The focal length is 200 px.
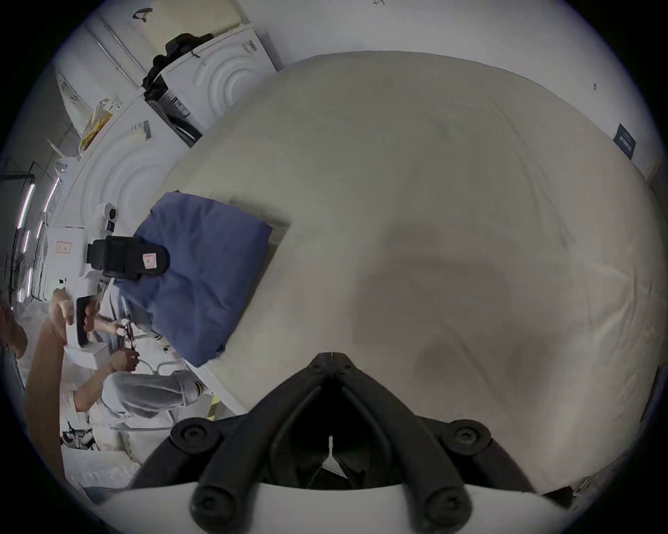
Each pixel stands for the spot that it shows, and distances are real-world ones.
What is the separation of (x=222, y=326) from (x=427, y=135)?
0.344 meters

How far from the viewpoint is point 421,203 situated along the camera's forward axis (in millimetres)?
180

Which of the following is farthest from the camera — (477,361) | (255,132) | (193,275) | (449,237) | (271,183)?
(255,132)

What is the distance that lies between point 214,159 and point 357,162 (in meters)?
0.350

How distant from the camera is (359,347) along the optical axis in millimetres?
158

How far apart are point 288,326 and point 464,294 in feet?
0.532

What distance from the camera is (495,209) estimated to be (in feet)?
0.501

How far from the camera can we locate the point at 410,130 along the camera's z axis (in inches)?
8.52

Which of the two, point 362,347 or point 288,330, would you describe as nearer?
point 362,347

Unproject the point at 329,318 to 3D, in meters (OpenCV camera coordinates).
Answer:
(-0.004, 0.046, 0.173)

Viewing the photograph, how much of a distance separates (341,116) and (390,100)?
0.096 m

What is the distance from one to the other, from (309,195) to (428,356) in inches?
8.20

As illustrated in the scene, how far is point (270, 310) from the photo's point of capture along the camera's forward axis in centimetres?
19.4

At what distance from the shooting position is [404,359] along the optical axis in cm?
14.4

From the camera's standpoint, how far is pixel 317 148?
0.825 ft

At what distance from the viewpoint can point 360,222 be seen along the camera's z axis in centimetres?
19.3

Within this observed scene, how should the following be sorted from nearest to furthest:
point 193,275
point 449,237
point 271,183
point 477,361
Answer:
point 477,361, point 449,237, point 193,275, point 271,183

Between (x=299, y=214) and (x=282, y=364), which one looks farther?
(x=299, y=214)

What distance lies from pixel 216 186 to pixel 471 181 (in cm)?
39.3

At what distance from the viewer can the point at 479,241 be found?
0.150 meters

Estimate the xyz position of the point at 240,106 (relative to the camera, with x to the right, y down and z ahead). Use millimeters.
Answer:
(-320, -550, 480)

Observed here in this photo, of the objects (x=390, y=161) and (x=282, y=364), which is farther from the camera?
(x=390, y=161)

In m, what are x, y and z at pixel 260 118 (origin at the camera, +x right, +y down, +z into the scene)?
(-0.175, -0.357, 0.364)
